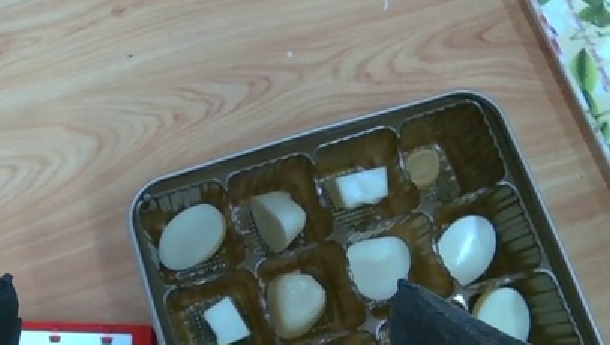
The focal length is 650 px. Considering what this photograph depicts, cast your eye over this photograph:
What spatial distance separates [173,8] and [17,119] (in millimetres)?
110

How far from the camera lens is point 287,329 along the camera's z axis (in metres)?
0.316

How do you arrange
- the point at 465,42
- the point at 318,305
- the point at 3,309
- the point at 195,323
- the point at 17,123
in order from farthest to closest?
1. the point at 465,42
2. the point at 17,123
3. the point at 318,305
4. the point at 195,323
5. the point at 3,309

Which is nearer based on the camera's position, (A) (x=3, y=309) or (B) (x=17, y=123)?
(A) (x=3, y=309)

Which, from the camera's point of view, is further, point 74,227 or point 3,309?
point 74,227

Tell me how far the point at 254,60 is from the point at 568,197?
188 mm

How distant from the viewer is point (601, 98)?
39.2cm

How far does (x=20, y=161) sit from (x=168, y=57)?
102mm

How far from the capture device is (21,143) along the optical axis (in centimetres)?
34.3

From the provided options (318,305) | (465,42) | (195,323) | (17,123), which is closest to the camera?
(195,323)

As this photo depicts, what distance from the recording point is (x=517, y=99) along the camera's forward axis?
38.8cm

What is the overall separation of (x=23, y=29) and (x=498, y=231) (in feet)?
0.927

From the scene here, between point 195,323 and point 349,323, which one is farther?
point 349,323

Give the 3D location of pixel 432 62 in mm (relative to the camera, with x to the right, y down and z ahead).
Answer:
(70, -62, 388)

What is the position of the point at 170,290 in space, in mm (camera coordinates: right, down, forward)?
(-61, 53, 287)

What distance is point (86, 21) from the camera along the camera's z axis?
1.208 feet

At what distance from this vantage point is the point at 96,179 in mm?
343

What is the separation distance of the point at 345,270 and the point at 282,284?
0.032m

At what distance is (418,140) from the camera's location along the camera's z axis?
344mm

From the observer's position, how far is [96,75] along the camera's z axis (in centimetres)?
36.0

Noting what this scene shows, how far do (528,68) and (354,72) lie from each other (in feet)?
0.326

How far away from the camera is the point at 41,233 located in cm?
33.0

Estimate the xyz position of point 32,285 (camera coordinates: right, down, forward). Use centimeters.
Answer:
(-14.3, 5.9, 32.2)
